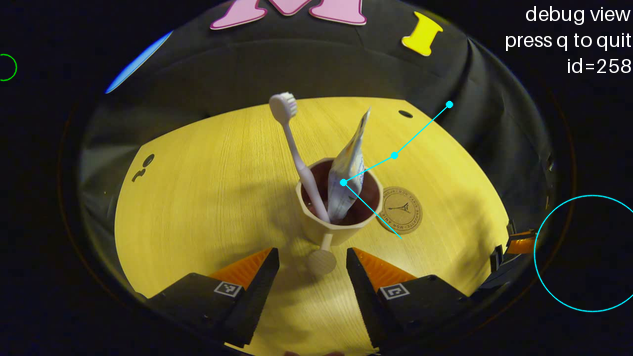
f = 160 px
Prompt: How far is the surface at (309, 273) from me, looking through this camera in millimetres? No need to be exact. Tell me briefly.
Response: The surface at (309, 273) sits about 168 millimeters away.

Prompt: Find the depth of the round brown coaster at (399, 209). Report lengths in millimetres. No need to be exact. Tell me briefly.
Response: Depth: 226 millimeters.

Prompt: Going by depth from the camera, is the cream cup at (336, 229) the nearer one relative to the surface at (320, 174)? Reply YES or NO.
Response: YES

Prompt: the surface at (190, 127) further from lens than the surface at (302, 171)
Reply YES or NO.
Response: YES

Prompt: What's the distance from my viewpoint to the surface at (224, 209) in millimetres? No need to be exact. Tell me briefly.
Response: Approximately 209 millimeters.

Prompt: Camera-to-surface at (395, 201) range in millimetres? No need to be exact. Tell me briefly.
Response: About 235 millimeters from the camera.

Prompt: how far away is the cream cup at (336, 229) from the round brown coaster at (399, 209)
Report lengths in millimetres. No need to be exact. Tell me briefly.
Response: About 166 millimeters, straight-line.

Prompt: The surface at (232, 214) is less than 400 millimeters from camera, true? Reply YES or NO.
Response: YES

